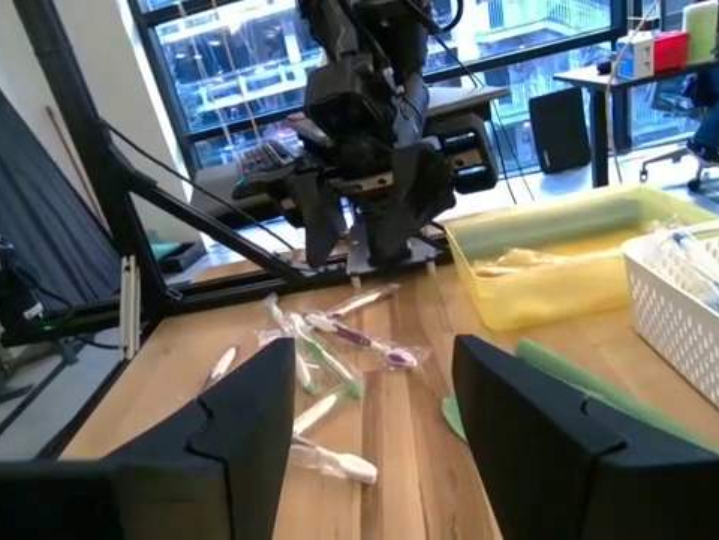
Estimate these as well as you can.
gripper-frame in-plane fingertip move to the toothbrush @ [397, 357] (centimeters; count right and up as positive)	[5.1, -20.0]
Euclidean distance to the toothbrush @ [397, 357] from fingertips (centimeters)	39.1
